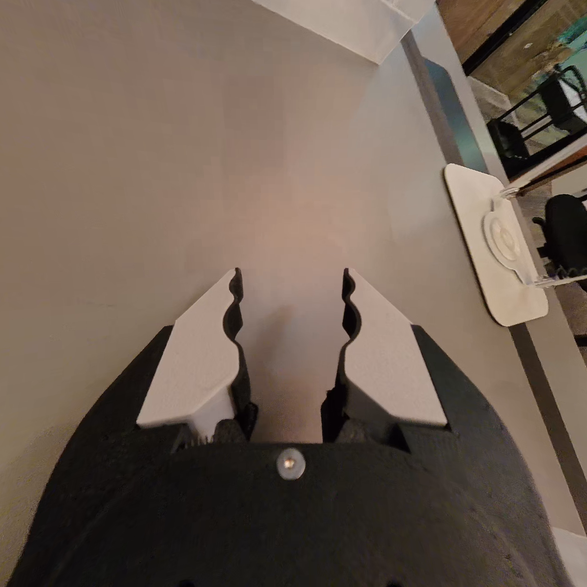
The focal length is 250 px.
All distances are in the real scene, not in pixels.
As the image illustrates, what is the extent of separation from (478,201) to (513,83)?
4180 millimetres

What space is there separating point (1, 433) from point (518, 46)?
4201 mm

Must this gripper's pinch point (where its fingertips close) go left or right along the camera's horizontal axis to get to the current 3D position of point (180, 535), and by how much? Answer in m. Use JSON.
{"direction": "left", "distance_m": 0.019}

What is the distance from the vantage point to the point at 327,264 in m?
0.204

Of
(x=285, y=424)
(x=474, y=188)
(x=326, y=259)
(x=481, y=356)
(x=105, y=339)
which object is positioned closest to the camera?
(x=105, y=339)

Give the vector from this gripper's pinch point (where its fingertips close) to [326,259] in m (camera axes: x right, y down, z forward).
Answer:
(0.027, -0.014, 0.053)

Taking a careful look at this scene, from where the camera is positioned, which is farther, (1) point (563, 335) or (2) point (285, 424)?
(1) point (563, 335)

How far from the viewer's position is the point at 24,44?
14.3 centimetres

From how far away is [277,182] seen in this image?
20.2 cm

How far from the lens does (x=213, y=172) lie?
17.8 centimetres

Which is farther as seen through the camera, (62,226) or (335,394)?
(335,394)

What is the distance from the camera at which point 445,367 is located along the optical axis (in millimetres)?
75

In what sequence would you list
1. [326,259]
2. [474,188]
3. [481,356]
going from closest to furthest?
1. [326,259]
2. [481,356]
3. [474,188]

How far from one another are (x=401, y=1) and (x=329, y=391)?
0.395 meters

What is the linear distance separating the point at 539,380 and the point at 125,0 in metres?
0.552

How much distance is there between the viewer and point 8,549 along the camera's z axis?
0.096m

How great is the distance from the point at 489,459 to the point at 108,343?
0.514ft

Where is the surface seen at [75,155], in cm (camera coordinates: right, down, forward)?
(-12.5, -7.9, 14.1)

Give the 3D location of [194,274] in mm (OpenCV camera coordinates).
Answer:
(-62, -12, 155)

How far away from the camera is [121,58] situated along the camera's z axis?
0.168 m

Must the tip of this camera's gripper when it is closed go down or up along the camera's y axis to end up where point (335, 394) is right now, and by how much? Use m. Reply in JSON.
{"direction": "down", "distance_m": 0.086}

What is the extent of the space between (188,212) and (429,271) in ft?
0.782

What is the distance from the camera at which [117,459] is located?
2.09 inches

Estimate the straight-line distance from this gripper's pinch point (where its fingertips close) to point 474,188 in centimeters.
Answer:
35.6

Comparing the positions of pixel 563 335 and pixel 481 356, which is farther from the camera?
pixel 563 335

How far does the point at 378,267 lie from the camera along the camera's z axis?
230 mm

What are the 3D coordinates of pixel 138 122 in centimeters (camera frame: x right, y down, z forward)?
(-10.2, -11.3, 16.2)
